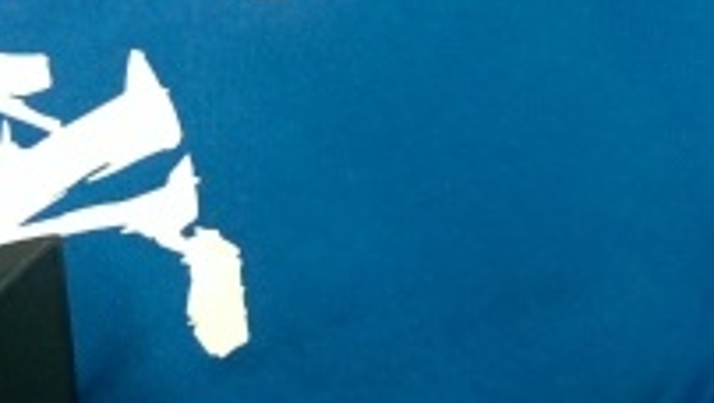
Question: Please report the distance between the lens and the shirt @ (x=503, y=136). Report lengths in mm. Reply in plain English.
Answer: Along the camera's viewing axis, the shirt @ (x=503, y=136) is 110 millimetres out.

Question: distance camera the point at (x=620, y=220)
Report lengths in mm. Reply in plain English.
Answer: The point at (x=620, y=220) is at a depth of 103 millimetres.

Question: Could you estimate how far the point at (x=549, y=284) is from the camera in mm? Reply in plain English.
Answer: The picture puts the point at (x=549, y=284) at a depth of 99 millimetres.

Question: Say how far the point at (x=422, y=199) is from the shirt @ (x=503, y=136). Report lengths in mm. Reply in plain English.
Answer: The distance of the point at (x=422, y=199) from the shirt @ (x=503, y=136) is about 16 millimetres.

